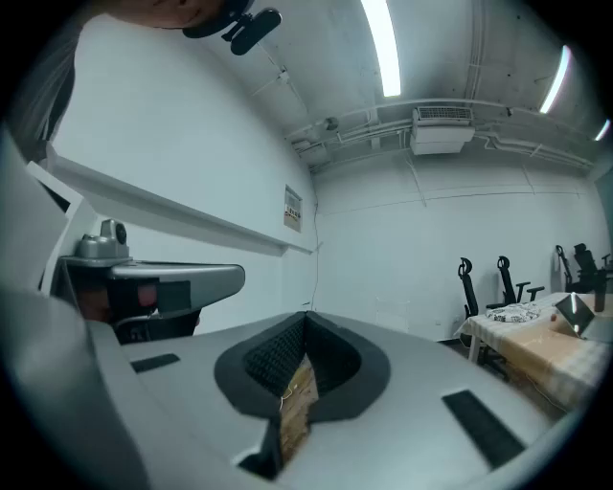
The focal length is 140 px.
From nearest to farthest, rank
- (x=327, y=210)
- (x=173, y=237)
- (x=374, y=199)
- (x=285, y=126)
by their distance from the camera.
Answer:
(x=173, y=237)
(x=285, y=126)
(x=374, y=199)
(x=327, y=210)

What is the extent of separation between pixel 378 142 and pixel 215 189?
2312 mm

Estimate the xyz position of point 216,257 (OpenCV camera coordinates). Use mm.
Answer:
(-665, 102, 976)

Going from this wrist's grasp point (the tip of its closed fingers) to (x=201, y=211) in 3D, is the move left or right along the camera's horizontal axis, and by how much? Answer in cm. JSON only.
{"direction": "left", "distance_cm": 63.6}

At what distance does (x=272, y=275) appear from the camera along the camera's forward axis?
1.517m

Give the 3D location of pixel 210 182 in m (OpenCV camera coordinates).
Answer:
(-0.634, -0.411, 0.811)

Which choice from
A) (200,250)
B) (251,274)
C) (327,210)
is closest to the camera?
(200,250)

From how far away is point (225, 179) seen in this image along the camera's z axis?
0.918 metres

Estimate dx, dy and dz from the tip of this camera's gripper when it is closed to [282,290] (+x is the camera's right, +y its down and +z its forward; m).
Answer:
(-0.266, 0.472, 1.479)

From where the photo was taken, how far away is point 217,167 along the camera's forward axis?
85.5 centimetres

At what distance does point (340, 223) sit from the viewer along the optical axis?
2.170 metres

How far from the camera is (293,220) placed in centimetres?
180.5

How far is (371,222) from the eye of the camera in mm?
1970

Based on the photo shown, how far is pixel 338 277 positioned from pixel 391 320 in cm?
106.7

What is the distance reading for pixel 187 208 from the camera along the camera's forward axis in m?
0.707

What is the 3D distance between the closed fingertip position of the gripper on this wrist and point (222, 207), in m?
1.022

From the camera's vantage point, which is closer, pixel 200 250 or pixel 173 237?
pixel 173 237

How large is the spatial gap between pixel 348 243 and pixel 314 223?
62.7 centimetres

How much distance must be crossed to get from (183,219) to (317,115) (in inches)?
75.13

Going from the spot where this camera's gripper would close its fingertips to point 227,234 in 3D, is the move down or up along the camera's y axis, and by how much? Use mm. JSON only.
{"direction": "up", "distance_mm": 128}

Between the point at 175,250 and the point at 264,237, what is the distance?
78.4 centimetres

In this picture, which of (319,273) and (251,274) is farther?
(319,273)

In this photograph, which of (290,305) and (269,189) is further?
(290,305)

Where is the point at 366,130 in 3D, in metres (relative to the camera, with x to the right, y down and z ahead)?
(0.821, -1.555, 1.590)

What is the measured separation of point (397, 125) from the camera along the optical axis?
56.94 inches

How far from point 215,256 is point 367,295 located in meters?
1.856

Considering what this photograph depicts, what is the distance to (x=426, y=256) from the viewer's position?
156.8 centimetres
